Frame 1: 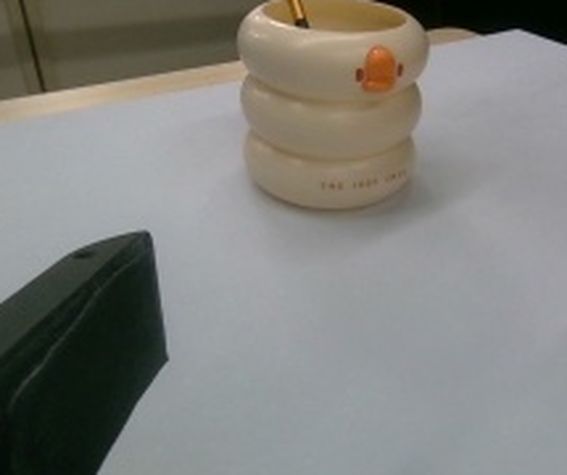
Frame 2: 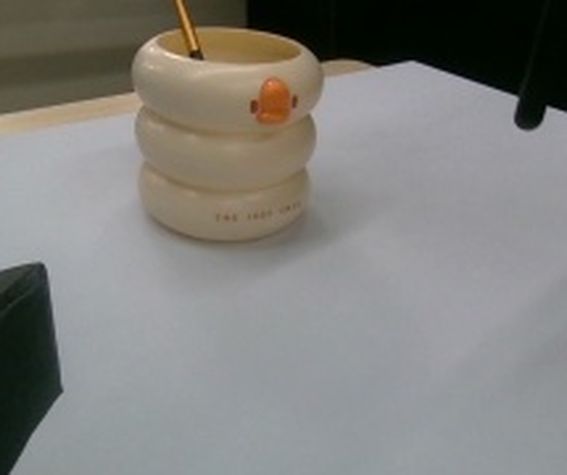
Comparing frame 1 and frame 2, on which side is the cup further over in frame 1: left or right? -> right
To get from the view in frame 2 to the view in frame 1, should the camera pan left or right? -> left
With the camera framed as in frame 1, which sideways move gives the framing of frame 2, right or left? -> right
